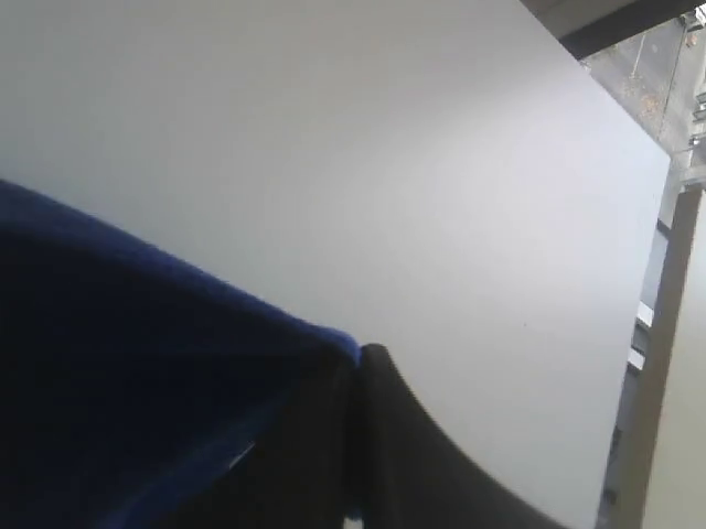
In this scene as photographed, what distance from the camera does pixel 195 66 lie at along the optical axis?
29.0 centimetres

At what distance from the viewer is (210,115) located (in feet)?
0.951

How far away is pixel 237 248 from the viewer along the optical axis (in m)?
0.287

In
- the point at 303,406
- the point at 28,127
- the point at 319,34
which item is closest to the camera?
the point at 303,406

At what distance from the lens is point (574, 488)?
0.389m

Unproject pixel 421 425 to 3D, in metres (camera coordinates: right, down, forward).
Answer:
(0.011, 0.028, 0.084)

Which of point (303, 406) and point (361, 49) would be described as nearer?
point (303, 406)

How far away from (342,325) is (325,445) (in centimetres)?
23.6

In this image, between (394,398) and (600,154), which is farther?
(600,154)

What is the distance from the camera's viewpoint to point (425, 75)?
0.371 metres

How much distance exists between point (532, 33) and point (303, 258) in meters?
0.276

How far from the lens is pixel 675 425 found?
1.592 feet

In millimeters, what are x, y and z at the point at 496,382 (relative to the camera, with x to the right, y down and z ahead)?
(97, 95, 366)

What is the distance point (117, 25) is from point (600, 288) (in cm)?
38.2

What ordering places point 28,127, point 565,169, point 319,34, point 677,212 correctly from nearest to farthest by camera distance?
point 28,127 < point 319,34 < point 565,169 < point 677,212

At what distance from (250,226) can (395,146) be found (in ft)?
0.374

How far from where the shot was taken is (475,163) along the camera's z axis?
384 mm

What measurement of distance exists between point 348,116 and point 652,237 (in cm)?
31.4

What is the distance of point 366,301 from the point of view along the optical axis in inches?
12.71

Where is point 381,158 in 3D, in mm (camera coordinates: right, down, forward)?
(19, -53, 343)

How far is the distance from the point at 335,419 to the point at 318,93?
0.268m

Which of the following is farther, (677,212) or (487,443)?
(677,212)

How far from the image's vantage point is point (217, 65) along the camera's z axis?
296 mm
